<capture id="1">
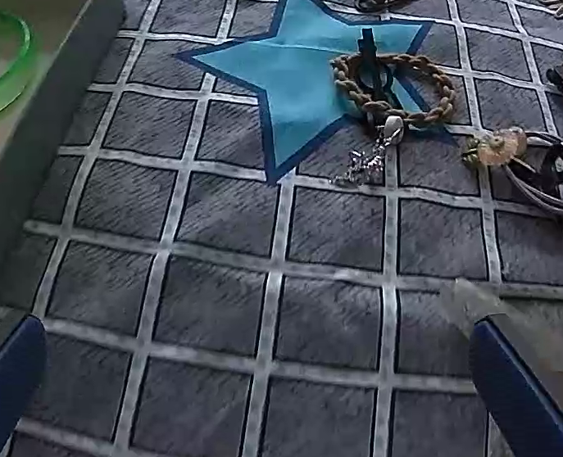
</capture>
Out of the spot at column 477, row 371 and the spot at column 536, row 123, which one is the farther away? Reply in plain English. Of the spot at column 477, row 371 and the spot at column 536, row 123, the more distant from the viewpoint is the spot at column 536, row 123.
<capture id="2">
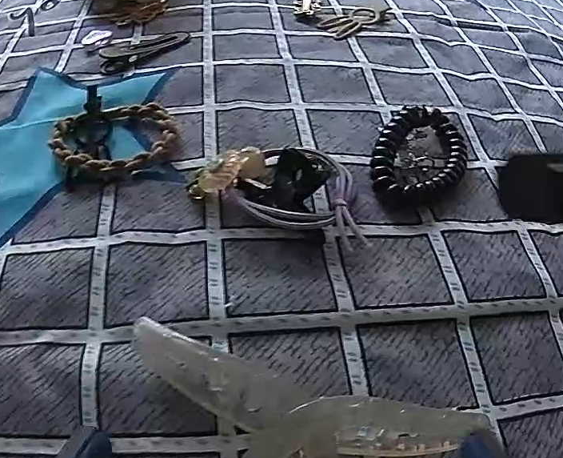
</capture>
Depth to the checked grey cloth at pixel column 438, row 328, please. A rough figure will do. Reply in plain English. In camera coordinates, the checked grey cloth at pixel column 438, row 328 has a depth of 166 millimetres.
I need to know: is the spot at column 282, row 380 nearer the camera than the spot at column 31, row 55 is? yes
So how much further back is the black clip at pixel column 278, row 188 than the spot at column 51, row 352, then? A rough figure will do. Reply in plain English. The depth gap between the spot at column 51, row 352 and the farther black clip at pixel column 278, row 188 is 34 millimetres.
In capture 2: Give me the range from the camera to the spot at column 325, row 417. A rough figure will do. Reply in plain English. Looking through the camera, the spot at column 325, row 417 is about 128 millimetres away.
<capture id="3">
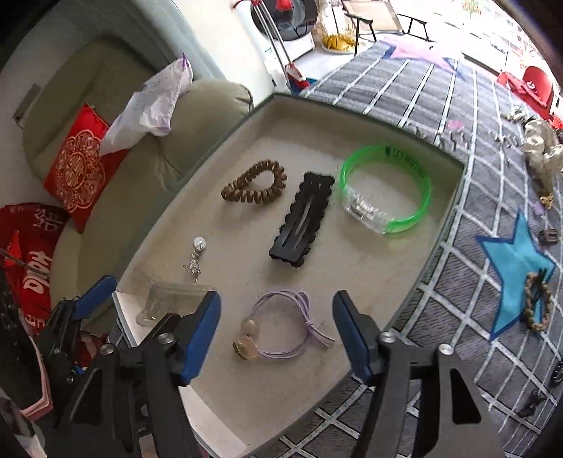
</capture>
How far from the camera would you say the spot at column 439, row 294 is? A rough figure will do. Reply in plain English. The distance between the lens and the spot at column 439, row 294 is 121 millimetres.
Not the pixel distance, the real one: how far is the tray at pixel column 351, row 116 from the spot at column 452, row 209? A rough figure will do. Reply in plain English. The estimated distance from the spot at column 452, row 209 to the tray at pixel column 351, row 116 is 118 millimetres.
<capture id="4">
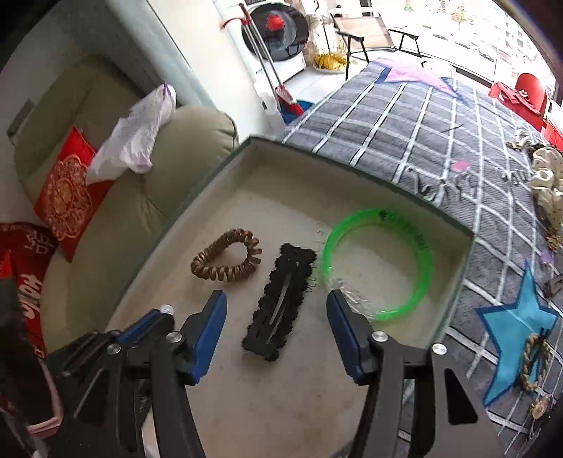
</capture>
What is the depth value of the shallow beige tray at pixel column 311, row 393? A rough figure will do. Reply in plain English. The shallow beige tray at pixel column 311, row 393 has a depth from the camera of 116 millimetres.
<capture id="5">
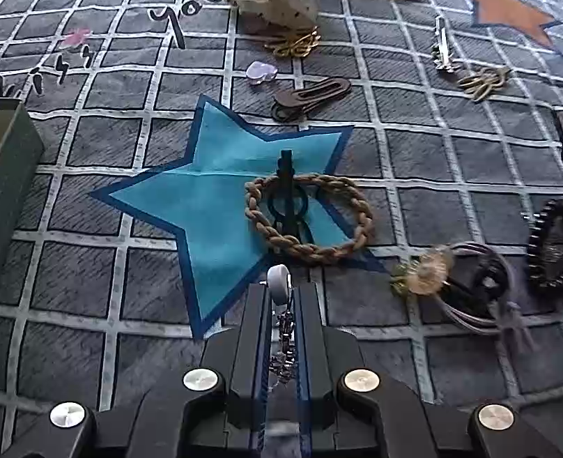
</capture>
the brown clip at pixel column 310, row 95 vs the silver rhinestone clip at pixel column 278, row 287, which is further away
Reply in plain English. Between the brown clip at pixel column 310, row 95 and the silver rhinestone clip at pixel column 278, row 287, the one lying at greater depth is the brown clip.
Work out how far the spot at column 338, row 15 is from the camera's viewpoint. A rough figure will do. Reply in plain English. The photo places the spot at column 338, row 15 at a depth of 293 millimetres.
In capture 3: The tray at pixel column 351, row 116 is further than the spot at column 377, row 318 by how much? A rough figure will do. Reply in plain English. The difference in camera distance, the tray at pixel column 351, row 116 minus the spot at column 377, row 318, is 34 millimetres.
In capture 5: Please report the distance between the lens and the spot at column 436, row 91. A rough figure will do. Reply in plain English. The scene depth at the spot at column 436, row 91 is 260 millimetres.
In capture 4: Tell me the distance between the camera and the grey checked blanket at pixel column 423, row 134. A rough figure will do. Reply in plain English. From the look of it, the grey checked blanket at pixel column 423, row 134 is 176 millimetres from the camera.
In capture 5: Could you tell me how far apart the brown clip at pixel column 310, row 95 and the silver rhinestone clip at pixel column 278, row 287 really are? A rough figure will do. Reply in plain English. The actual distance between the brown clip at pixel column 310, row 95 and the silver rhinestone clip at pixel column 278, row 287 is close to 152 millimetres.
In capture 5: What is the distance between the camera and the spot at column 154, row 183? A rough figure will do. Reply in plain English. The spot at column 154, row 183 sits 203 millimetres from the camera.
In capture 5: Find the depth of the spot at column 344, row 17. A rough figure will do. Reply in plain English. The scene depth at the spot at column 344, row 17 is 294 millimetres.
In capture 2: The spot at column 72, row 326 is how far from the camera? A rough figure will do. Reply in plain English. The distance between the lens and the spot at column 72, row 326 is 157 millimetres.
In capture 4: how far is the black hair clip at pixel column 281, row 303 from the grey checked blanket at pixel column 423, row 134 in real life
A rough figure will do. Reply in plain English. The black hair clip at pixel column 281, row 303 lies at a distance from the grey checked blanket at pixel column 423, row 134 of about 227 millimetres.
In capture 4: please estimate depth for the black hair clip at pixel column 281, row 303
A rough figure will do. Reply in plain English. From the look of it, the black hair clip at pixel column 281, row 303 is 141 millimetres from the camera.
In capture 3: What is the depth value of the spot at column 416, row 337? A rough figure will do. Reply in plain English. The photo places the spot at column 416, row 337 at a depth of 117 millimetres.
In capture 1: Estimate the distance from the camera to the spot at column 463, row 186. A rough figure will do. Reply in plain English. Seen from the camera, the spot at column 463, row 186 lies at a depth of 209 millimetres.
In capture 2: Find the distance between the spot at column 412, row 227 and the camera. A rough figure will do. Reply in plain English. The spot at column 412, row 227 has a depth from the camera of 195 millimetres.
